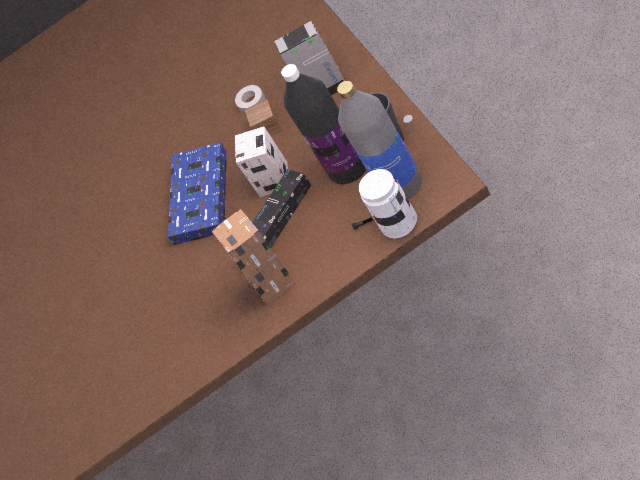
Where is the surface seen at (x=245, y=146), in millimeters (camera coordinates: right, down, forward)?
(-148, -186, 3537)

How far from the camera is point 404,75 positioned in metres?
4.979

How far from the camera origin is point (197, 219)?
3603 mm

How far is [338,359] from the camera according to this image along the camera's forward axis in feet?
14.804

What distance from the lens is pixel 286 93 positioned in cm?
337.5

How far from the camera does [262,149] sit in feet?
11.533

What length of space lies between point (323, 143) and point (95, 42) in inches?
33.99

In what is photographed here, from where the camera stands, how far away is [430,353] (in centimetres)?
441.6

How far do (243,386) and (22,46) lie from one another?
41.51 inches

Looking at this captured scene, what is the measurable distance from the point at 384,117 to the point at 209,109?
61.8 cm

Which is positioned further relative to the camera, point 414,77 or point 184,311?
point 414,77

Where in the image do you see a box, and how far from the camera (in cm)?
(310, 56), 360.5 cm

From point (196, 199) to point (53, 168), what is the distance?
428mm

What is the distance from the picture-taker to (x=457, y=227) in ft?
15.113

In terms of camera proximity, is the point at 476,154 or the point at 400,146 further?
the point at 476,154

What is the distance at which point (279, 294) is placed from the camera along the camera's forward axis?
3449 millimetres

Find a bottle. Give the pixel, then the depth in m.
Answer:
(376, 137), 3.316 m

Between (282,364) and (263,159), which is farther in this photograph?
(282,364)

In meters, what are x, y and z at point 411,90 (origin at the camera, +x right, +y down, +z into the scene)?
(0.255, -0.416, 4.937)
